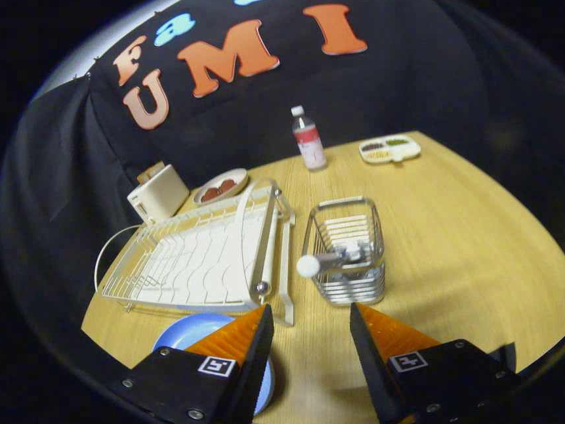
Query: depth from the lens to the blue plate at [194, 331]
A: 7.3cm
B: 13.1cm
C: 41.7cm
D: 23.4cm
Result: D
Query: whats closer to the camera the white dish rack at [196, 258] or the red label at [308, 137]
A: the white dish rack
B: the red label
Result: A
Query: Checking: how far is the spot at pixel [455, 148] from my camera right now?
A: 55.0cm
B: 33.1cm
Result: A
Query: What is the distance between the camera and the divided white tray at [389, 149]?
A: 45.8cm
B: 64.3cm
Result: A
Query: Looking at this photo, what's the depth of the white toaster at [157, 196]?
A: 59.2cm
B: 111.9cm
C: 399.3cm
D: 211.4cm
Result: A
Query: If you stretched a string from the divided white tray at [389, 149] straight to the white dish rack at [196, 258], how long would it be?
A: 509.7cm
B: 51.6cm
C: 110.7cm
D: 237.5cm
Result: B
